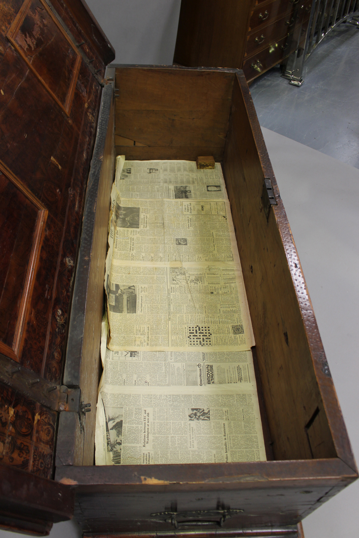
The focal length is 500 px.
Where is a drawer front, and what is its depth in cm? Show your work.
Pixel: (269, 34)
Opposite edges: (244, 53), (298, 17)
Size in the image = sqrt((298 - 244)^2 + (53 - 17)^2) = 65 px
Physical size ≈ 32.9 cm
Distance = focal length * physical size / size in the image = 500 * 32.9 / 65 = 253.1 cm
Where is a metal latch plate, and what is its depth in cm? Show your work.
Pixel: (268, 196)
Opposite edges: (267, 177), (267, 219)
Size in the image = 219 - 177 = 42 px
Physical size ≈ 10.8 cm
Distance = focal length * physical size / size in the image = 500 * 10.8 / 42 = 128.6 cm
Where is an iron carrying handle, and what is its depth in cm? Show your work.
Pixel: (197, 522)
Opposite edges: (166, 522), (229, 517)
Size in the image = sqrt((229 - 166)^2 + (522 - 517)^2) = 63 px
Physical size ≈ 14.1 cm
Distance = focal length * physical size / size in the image = 500 * 14.1 / 63 = 111.9 cm
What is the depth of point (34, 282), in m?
1.016
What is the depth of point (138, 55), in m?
2.303
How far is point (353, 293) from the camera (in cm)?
168.1
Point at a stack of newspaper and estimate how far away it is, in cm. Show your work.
Pixel: (175, 324)
Opposite edges: (166, 161), (181, 462)
Size in the image = sqrt((181 - 166)^2 + (462 - 161)^2) = 301 px
Physical size ≈ 83.4 cm
Distance = focal length * physical size / size in the image = 500 * 83.4 / 301 = 138.5 cm
